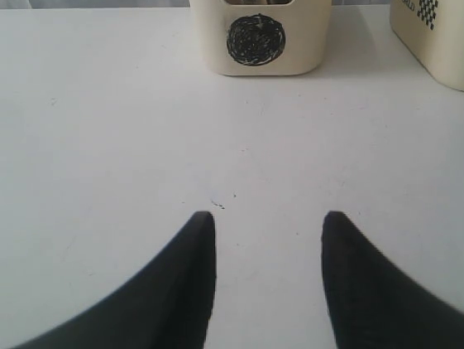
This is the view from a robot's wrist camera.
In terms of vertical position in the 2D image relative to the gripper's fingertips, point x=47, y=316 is further down.
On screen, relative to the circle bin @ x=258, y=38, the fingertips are lower.
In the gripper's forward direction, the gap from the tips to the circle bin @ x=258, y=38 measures 14.4 in.
